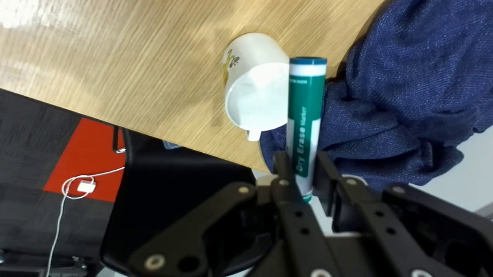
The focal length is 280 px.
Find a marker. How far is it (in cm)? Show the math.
Location: (306, 107)
Endpoints: (286, 127), (319, 130)
Apparent size = √((319 - 286)² + (130 - 127)²) = 33 px
True size ≈ 1.8 cm
Distance from the camera = focal length × true size / apparent size = 280 × 1.8 / 33 = 15.3 cm
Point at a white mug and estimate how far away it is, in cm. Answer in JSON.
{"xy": [257, 96], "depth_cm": 29.4}
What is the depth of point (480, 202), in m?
0.61
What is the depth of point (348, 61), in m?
0.38
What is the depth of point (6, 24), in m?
0.28
